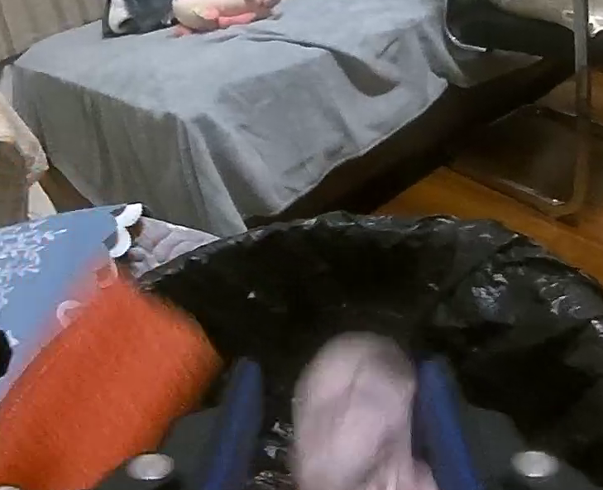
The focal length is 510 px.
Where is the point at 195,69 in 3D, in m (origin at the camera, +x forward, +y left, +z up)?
(0.931, 0.209, 0.338)

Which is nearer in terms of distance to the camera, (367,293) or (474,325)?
(474,325)

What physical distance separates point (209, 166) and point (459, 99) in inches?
31.26

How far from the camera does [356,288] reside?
1.046 feet

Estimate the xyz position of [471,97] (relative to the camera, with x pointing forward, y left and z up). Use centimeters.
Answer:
(134.1, -47.5, 41.9)

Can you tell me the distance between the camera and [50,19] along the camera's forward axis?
2324mm

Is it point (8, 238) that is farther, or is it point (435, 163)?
point (435, 163)

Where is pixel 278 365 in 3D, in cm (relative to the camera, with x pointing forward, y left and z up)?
(35.2, 1.7, -8.5)

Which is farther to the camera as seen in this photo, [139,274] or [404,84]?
[404,84]

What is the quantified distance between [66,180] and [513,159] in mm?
1569

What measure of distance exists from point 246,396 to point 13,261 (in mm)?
396

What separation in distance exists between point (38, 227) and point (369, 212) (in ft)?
2.951

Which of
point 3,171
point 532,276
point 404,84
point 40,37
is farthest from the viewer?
point 40,37

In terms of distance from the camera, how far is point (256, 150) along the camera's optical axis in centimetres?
92.0

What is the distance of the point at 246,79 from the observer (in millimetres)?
885

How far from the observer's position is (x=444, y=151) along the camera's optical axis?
4.513ft

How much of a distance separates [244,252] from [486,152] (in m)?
1.219

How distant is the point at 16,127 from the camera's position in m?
0.706

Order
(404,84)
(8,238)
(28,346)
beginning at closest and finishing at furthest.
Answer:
(28,346) → (8,238) → (404,84)

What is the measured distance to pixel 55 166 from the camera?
1896mm

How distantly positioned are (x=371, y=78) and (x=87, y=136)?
0.833 m

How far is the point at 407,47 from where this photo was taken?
3.640ft

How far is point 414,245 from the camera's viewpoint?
0.288 m
